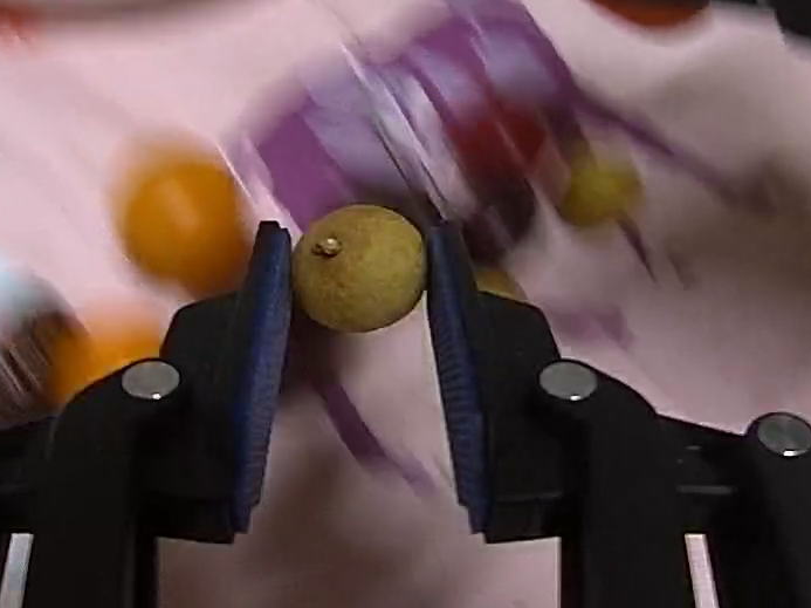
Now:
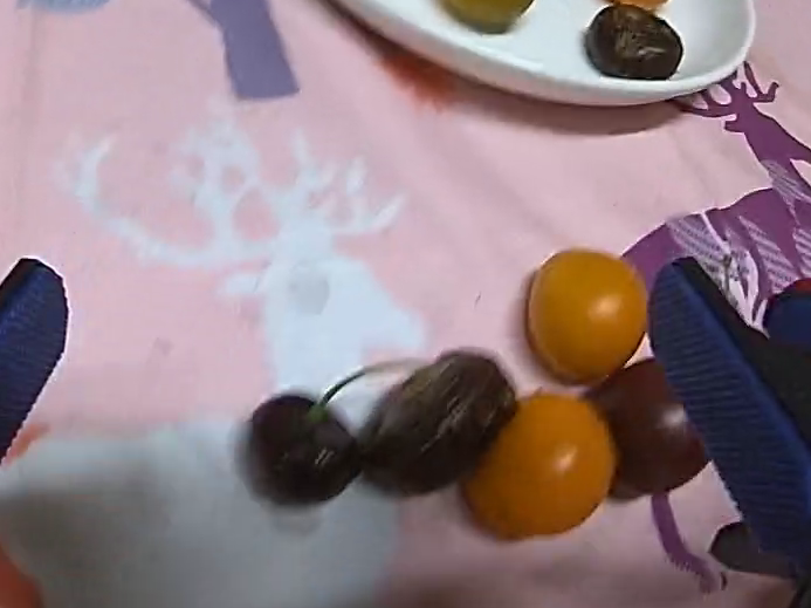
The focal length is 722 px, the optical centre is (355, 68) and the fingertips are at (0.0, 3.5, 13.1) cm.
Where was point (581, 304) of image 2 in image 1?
[144, 202]
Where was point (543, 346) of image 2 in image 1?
[131, 251]
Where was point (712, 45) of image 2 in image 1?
out of view
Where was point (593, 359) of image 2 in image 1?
[159, 255]
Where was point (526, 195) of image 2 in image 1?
[128, 99]
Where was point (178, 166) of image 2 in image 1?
out of view
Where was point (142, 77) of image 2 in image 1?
out of view
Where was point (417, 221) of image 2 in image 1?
[9, 164]
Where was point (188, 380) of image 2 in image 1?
out of view
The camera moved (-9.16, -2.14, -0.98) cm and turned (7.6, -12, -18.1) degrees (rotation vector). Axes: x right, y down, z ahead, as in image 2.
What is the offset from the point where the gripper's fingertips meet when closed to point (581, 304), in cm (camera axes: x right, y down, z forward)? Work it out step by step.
In image 1: (144, 202)
Lens distortion: too large to triangulate
Depth ~ 18.6 cm
Right of the camera ~ 6.3 cm
Down from the camera ~ 6.6 cm
From the fingertips = (right, down, depth) - fingertips = (6.3, 6.6, 18.6) - (0.0, 3.5, 13.1) = (6.3, 3.1, 5.5) cm
Between the fingers? no
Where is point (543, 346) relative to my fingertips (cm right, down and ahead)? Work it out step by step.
In image 1: (131, 251)
Lens distortion: too large to triangulate
Depth ~ 18.9 cm
Right of the camera ~ 5.3 cm
Down from the camera ~ 7.9 cm
From the fingertips = (right, down, depth) - fingertips = (5.3, 7.9, 18.9) - (0.0, 3.5, 13.1) = (5.3, 4.4, 5.8) cm
Between the fingers? no
